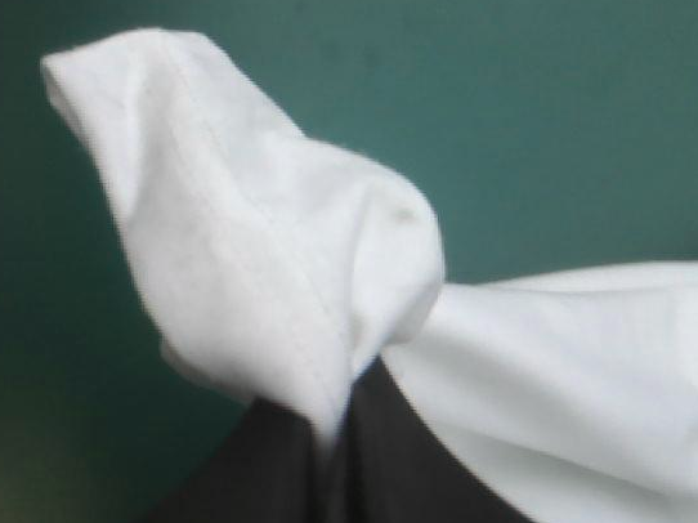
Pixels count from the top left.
> From the camera's viewpoint, is point [689, 152] closer in than point [8, 161]? (yes/no)
No
> What's the camera depth reading for point [603, 222] in cm?
~36.5 cm
> Distance, point [589, 0] to point [526, 10] in cm?
~4.1 cm
> Depth difference? point [526, 10] vs. point [31, 253]. (in cm)
~6.5 cm
> Tell me the distance from the viewpoint to point [582, 112]. (in cm)
~37.8 cm
> what depth is point [589, 0] at
(in cm)
~39.2 cm
> How far is point [689, 152] away from point [582, 112] in cm?
~6.7 cm
